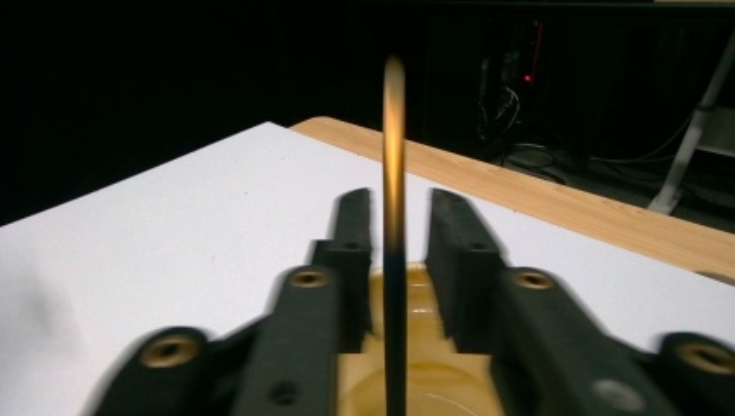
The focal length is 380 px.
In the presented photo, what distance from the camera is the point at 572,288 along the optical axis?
10.02 inches

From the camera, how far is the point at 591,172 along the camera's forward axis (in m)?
1.596

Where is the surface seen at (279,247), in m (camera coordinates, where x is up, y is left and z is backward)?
(-0.034, 0.075, -0.324)

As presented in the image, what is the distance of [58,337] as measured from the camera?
265 mm

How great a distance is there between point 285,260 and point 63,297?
0.585 ft

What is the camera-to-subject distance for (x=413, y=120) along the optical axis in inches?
56.86

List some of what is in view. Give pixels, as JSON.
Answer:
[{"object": "thin dark stick", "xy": [396, 217]}, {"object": "cream holder", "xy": [413, 380]}]

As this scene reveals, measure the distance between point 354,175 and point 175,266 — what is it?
196mm

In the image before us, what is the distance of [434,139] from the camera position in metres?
1.458

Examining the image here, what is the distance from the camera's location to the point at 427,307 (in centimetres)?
16.0

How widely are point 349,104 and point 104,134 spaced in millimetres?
881

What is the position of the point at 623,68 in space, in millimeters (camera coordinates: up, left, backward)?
(549, -1009, -1472)

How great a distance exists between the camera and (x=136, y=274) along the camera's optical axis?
31.2cm

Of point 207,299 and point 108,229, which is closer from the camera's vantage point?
point 207,299

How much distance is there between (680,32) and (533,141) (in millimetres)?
645

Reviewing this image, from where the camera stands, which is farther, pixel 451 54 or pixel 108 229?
pixel 451 54

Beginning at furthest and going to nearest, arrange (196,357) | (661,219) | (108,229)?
(108,229) → (661,219) → (196,357)

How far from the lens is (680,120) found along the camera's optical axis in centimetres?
142.1
